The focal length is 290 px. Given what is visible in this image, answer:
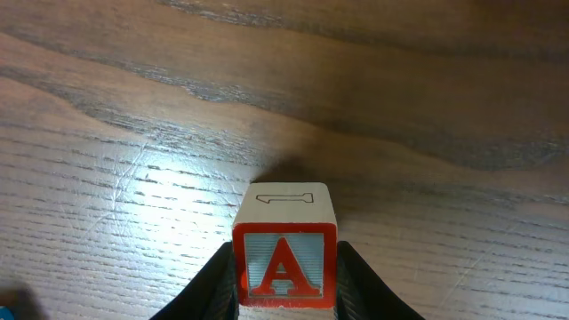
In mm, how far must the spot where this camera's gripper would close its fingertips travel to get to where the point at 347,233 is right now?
32

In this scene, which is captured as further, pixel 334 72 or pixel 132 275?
pixel 132 275

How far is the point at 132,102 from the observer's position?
103 millimetres

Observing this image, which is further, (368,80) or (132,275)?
(132,275)

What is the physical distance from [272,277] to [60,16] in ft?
0.359

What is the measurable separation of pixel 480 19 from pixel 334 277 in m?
0.091

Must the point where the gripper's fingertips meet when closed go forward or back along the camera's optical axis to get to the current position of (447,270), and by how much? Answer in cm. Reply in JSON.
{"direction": "forward", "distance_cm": 2.2}

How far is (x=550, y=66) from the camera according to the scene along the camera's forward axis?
9.3 centimetres

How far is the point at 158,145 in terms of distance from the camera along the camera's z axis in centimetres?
10.7

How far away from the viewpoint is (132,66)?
0.325 ft

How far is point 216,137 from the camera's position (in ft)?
0.344

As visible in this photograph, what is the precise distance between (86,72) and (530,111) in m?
0.154

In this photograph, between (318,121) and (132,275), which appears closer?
(318,121)

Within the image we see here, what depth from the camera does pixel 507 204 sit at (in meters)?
0.107

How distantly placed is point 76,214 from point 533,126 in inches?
6.90

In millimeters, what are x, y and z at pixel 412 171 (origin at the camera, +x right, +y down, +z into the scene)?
(48, 5, 105)

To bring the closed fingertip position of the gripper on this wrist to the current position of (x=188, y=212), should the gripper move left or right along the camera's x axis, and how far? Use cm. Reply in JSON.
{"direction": "left", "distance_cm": 3.7}

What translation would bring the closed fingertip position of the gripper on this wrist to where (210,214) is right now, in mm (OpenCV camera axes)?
(-28, -13, 19)

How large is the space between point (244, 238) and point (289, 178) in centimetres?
3.3

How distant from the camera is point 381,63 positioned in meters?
0.095

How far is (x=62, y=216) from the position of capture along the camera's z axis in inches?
4.63

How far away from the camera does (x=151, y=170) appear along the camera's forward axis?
110 mm

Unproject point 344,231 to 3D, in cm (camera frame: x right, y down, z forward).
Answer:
(2.5, 2.9, 11.3)

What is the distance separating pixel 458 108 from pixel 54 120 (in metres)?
0.145

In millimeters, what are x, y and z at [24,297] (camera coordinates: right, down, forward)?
(-118, 63, 131)
